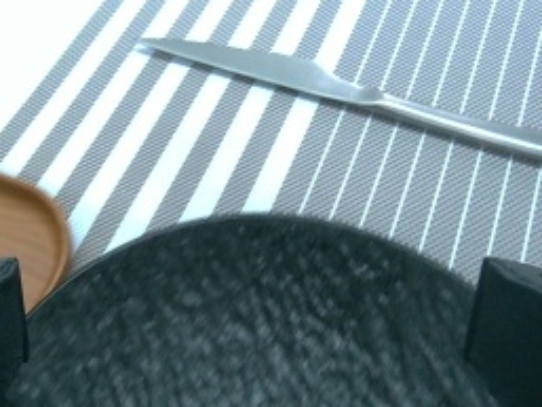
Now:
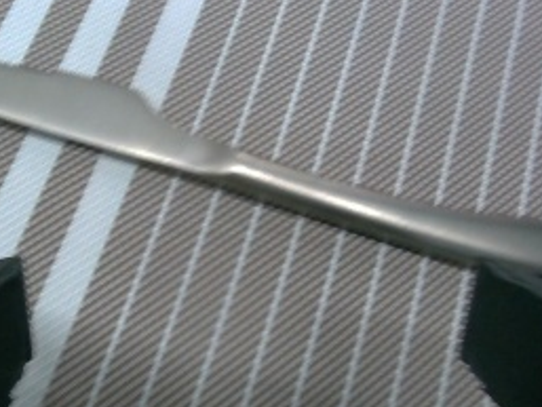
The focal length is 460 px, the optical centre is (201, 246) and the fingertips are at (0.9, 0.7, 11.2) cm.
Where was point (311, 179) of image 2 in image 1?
[432, 110]
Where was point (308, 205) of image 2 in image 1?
[430, 125]
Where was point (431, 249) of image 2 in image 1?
[516, 153]
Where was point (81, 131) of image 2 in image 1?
[286, 82]
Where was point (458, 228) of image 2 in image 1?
[535, 141]
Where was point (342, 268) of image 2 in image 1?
[453, 162]
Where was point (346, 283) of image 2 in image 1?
[457, 171]
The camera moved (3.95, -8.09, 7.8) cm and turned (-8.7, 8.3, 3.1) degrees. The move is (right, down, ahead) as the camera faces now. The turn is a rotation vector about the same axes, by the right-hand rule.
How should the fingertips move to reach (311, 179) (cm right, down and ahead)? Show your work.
Match in image 1: (432, 110)
Lens distortion: small
Without the rotation = (432, 110) rotated by (8.7, -8.3, -3.1) degrees = (355, 30)
Shift in y = 30 - 179 = -149 px
Pixels from centre = 30 - 246 = -216 px
Depth = (focal length × move down - pixels from centre × move ahead) / shift = (460 × (-8.09) - (-216) × 7.8) / (-149) = (-3721.4 - (-1684.8)) / (-149) = -2036.6 / (-149) = 13.7 cm
Right of the camera = (x - centre x) × depth / focal length = (311 - 201) × 13.7 / 460 = 3.3 cm
Down from the camera = (y - centre y) × depth / focal length = (179 - 246) × 13.7 / 460 = -2.0 cm
From the fingertips = (right, down, depth) - fingertips = (3.3, -2.0, 13.7) - (0.9, 0.7, 11.2) = (2.4, -2.7, 2.5) cm
Is that point where the fingertips would close? no
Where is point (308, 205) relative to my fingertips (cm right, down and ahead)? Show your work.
Match in image 1: (430, 125)
Lens distortion: small
Without the rotation = (430, 125) rotated by (8.7, -8.3, -3.1) degrees = (353, 46)
Shift in y = 46 - 205 = -159 px
Pixels from centre = 46 - 246 = -200 px
Depth = (focal length × move down - pixels from centre × move ahead) / shift = (460 × (-8.09) - (-200) × 7.8) / (-159) = (-3721.4 - (-1560)) / (-159) = -2161.4 / (-159) = 13.6 cm
Right of the camera = (x - centre x) × depth / focal length = (308 - 201) × 13.6 / 460 = 3.2 cm
Down from the camera = (y - centre y) × depth / focal length = (205 - 246) × 13.6 / 460 = -1.2 cm
From the fingertips = (right, down, depth) - fingertips = (3.2, -1.2, 13.6) - (0.9, 0.7, 11.2) = (2.3, -1.9, 2.4) cm
Is that point where the fingertips would close? no
